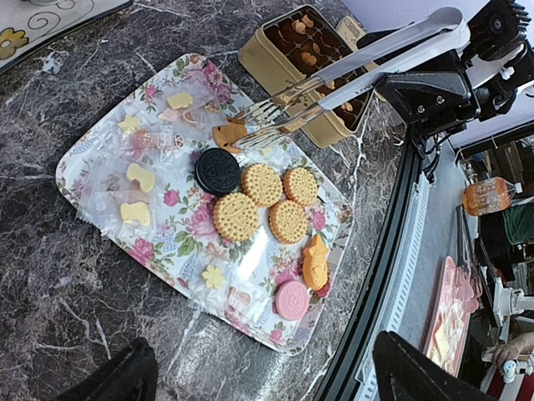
If I push the tray at pixel <186, 231> from its left side, will it move toward the centre or away from the centre of the photo?
1. away from the centre
2. toward the centre
-> 2.
Pushing the tray at pixel <186, 231> from its right side in the image, would it travel toward the middle or the edge of the photo?
1. the edge
2. the middle
-> 1.
